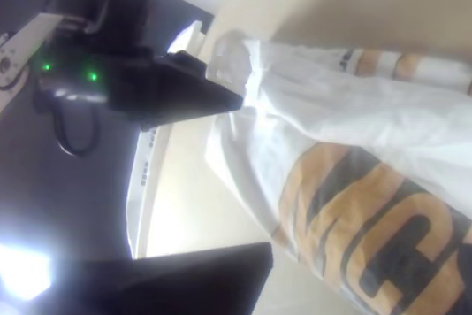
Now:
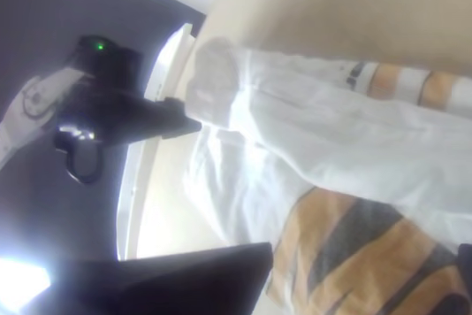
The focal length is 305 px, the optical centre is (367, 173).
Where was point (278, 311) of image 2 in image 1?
[283, 252]
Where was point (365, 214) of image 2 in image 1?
[352, 161]
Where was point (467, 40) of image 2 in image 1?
[432, 29]
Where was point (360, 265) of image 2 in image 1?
[347, 197]
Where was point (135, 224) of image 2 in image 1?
[149, 207]
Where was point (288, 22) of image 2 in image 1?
[292, 19]
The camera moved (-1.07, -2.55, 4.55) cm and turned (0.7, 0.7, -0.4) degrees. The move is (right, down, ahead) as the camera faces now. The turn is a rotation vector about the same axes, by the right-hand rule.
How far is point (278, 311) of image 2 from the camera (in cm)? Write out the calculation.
Same point in image 1: (283, 252)
Lens distortion: too large to triangulate
Estimated depth ~ 18.1 cm
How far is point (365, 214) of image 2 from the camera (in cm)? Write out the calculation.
Same point in image 1: (352, 161)
Lens distortion: small
Without the rotation = (352, 161) rotated by (-0.7, -0.7, 0.4) degrees = (348, 165)
Shift in y = 165 - 214 = -49 px
Pixels from centre = 165 - 173 = -8 px
Depth = (focal length * move down - pixels from centre * move ahead) / shift = (305 * (-2.55) - (-8) * 4.55) / (-49) = (-777.75 - (-36.4)) / (-49) = -741.35 / (-49) = 15.1 cm
